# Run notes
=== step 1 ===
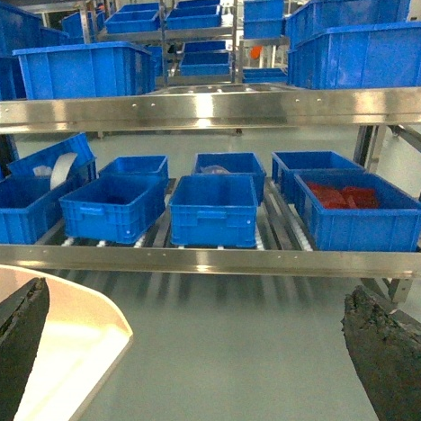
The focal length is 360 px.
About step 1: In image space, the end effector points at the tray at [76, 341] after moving down.
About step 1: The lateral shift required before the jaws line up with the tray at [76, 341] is 3.0 in left.
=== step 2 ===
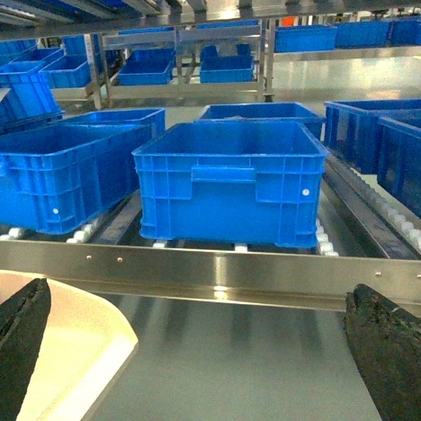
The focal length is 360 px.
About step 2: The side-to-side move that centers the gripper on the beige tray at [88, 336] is 2.6 in left.
